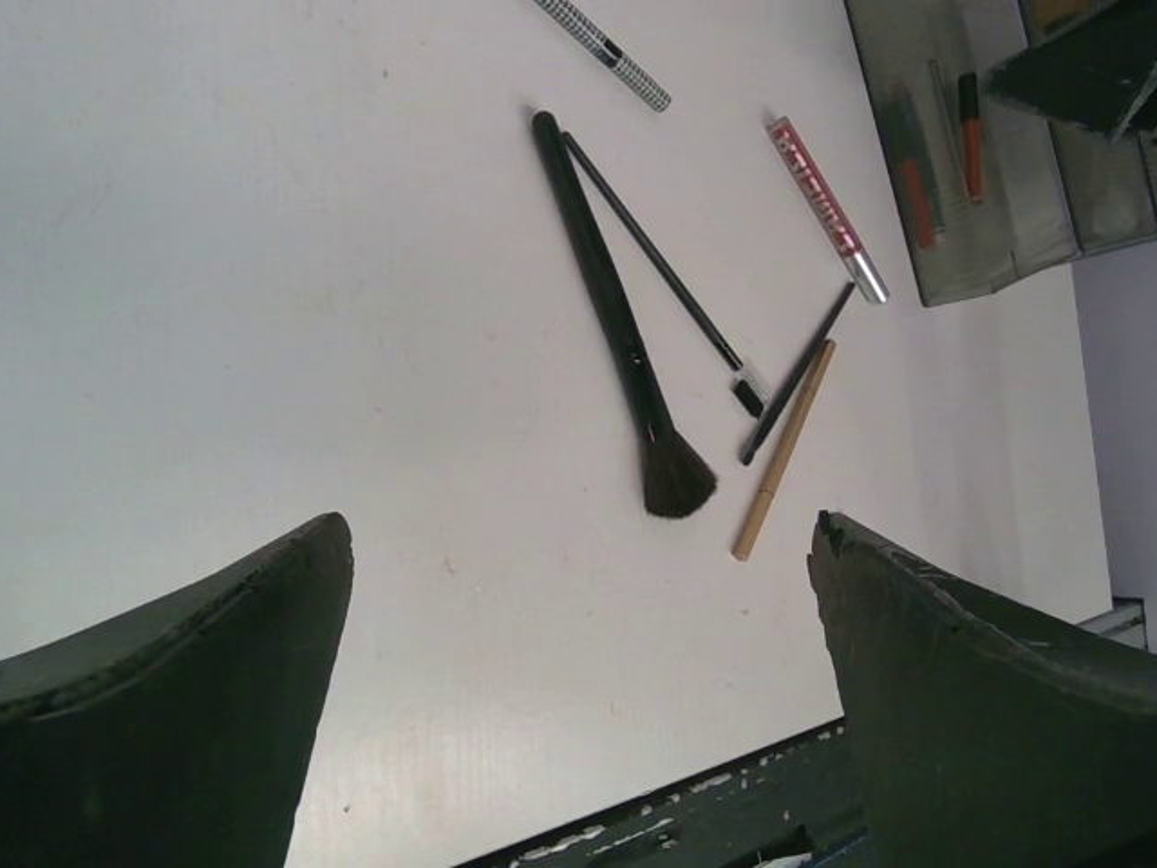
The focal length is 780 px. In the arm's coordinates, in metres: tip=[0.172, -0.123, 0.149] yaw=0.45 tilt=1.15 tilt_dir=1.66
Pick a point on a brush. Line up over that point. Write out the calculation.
Brush: pixel (677, 474)
Where the gripper would land: (313, 539)
Error right in the picture: about 0.162 m
Error up in the picture: about 0.030 m
Picture right, in the arm's axes = (cos(yaw), sin(yaw)) = (cos(0.45), sin(0.45)) = (0.900, 0.435)
Picture up, in the arm's axes = (-sin(yaw), cos(yaw)) = (-0.435, 0.900)
Move = error right * picture right + error up * picture up = 0.162 * (0.900, 0.435) + 0.030 * (-0.435, 0.900) = (0.133, 0.097) m
New position = tip + move = (0.172, -0.123) + (0.133, 0.097) = (0.305, -0.026) m
Length of the move = sqrt(0.133^2 + 0.097^2) = 0.165 m
Lined up already (within 0.02 m)? 0.165 >= 0.02, so no
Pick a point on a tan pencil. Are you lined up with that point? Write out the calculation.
Tan pencil: pixel (825, 353)
Where the gripper would land: (313, 539)
Error right in the picture: about 0.293 m
Error up in the picture: about 0.110 m
Picture right, in the arm's axes = (cos(yaw), sin(yaw)) = (cos(0.45), sin(0.45)) = (0.900, 0.435)
Picture up, in the arm's axes = (-sin(yaw), cos(yaw)) = (-0.435, 0.900)
Move = error right * picture right + error up * picture up = 0.293 * (0.900, 0.435) + 0.110 * (-0.435, 0.900) = (0.216, 0.226) m
New position = tip + move = (0.172, -0.123) + (0.216, 0.226) = (0.388, 0.103) m
Length of the move = sqrt(0.216^2 + 0.226^2) = 0.313 m
Lined up (within 0.02 m)? 0.313 >= 0.02, so no
